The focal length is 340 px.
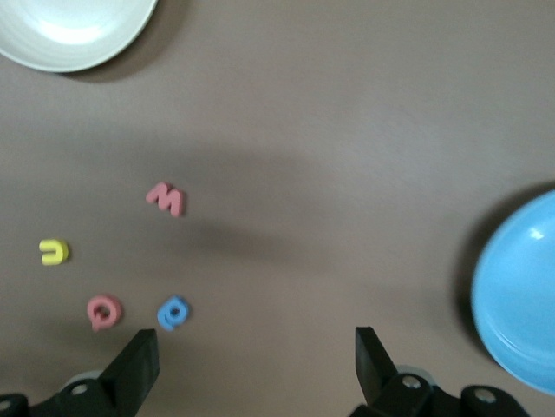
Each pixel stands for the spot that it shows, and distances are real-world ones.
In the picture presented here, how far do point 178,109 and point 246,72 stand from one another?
73 millimetres

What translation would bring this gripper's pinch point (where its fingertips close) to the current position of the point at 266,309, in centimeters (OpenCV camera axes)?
(-0.2, 4.1, 17.5)

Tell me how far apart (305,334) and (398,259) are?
0.390 ft

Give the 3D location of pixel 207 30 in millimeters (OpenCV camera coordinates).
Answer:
(-65, -163, 304)

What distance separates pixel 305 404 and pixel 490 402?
0.302 m

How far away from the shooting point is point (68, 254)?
13.62 inches

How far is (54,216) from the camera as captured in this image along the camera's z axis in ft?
1.119

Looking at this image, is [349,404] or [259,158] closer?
[259,158]

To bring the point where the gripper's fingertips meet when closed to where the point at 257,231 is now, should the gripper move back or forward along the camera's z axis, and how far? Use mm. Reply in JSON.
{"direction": "forward", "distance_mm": 164}

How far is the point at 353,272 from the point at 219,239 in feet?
0.442

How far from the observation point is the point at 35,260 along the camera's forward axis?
13.77 inches

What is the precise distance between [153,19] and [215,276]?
0.818 ft

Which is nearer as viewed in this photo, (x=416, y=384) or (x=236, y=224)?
(x=416, y=384)

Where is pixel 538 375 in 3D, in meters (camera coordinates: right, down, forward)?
(0.243, 0.155, 0.312)

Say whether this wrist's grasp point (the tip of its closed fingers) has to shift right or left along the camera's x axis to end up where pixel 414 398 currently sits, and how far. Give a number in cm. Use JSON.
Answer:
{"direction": "right", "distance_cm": 5.0}

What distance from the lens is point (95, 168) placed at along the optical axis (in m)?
0.331

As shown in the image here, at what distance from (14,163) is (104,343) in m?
0.208

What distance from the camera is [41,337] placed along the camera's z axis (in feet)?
1.189

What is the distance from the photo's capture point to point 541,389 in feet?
0.997

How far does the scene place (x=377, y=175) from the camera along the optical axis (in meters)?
0.312

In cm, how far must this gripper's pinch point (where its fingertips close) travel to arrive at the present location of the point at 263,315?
18.3

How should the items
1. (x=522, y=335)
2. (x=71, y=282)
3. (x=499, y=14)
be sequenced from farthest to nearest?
(x=71, y=282) > (x=522, y=335) > (x=499, y=14)

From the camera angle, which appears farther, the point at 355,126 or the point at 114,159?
the point at 114,159

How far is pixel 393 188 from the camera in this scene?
12.31 inches

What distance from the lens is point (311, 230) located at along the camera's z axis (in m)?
0.324

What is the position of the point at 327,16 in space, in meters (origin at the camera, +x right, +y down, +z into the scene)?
(0.042, -0.172, 0.295)

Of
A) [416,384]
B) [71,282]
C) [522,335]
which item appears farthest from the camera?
[71,282]
